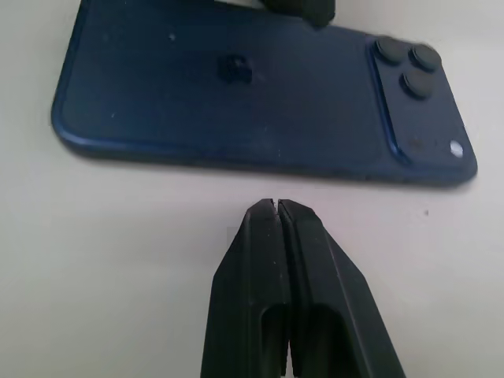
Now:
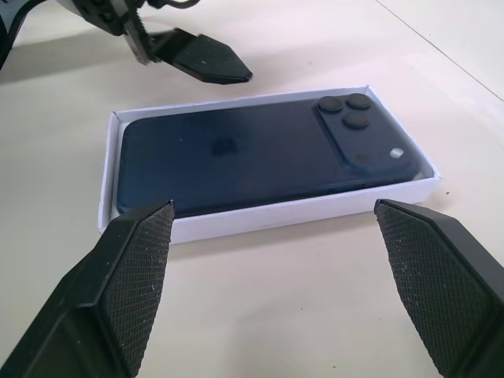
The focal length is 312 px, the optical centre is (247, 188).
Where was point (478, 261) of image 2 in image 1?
on the gripper
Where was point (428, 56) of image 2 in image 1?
out of view
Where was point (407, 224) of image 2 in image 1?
on the gripper
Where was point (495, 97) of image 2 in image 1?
out of view
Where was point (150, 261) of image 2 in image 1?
on the gripper
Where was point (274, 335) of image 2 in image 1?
out of view
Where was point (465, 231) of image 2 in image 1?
on the gripper
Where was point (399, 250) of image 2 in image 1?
on the gripper
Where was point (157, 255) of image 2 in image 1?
on the gripper
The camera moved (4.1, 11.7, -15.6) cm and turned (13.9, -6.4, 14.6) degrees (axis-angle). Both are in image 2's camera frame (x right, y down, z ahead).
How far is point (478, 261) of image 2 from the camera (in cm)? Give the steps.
Same point in image 1: it moves with the camera, so can't triangulate
Depth ~ 6.3 cm
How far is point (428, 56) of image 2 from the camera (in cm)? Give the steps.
Same point in image 1: out of view, so can't triangulate
Depth ~ 31.0 cm
